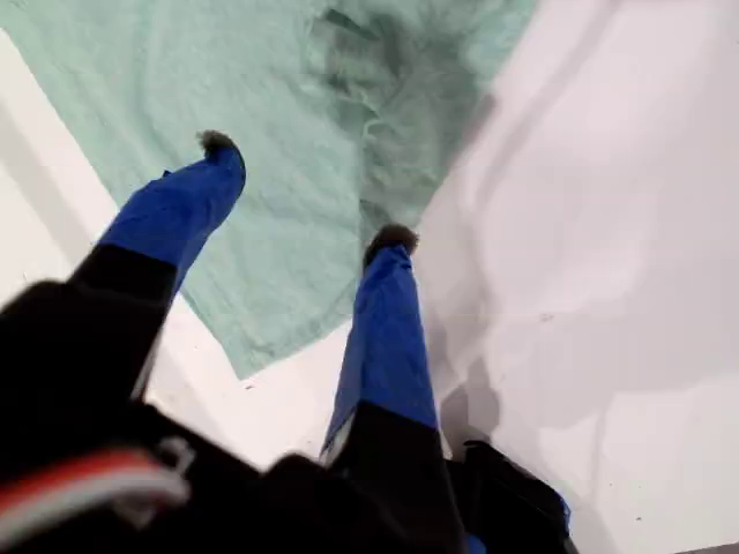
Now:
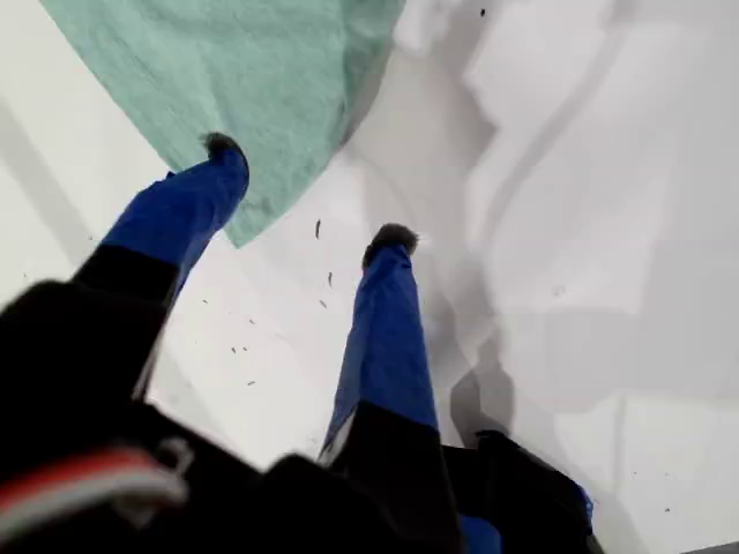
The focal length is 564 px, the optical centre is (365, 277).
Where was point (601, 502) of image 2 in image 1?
[578, 509]
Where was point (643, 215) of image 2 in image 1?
[628, 251]
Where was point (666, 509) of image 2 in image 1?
[638, 518]
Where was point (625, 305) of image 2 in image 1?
[607, 333]
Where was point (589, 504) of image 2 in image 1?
[567, 511]
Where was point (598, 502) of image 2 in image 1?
[576, 509]
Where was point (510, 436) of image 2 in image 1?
[496, 447]
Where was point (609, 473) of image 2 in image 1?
[587, 483]
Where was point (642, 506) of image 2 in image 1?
[617, 513]
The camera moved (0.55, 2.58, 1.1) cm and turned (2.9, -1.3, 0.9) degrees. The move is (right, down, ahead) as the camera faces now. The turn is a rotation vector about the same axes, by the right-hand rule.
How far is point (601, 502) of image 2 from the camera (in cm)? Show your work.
Same point in image 1: (578, 509)
Lens distortion: small
Corrected for the turn = (578, 509) rotated by (-2.9, 1.3, -0.9) degrees = (602, 542)
Parallax in y = 542 − 502 = 40 px
Pixels from centre = 542 − 277 = 265 px
Depth = (focal length × move down − pixels from centre × move ahead) ÷ parallax = (564 × 2.58 − 265 × 1.1) ÷ 40 = (1455.12 − 291.5) ÷ 40 = 1163.62 ÷ 40 = 29.1 cm
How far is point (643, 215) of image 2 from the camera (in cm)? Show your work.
Same point in image 1: (628, 251)
Lens distortion: small
Corrected for the turn = (628, 251) rotated by (-2.9, 1.3, -0.9) degrees = (643, 275)
Parallax in y = 275 − 215 = 60 px
Pixels from centre = 275 − 277 = -2 px
Depth = (focal length × move down − pixels from centre × move ahead) ÷ parallax = (564 × 2.58 − (-2) × 1.1) ÷ 60 = (1455.12 − (-2.2)) ÷ 60 = 1457.32 ÷ 60 = 24.3 cm
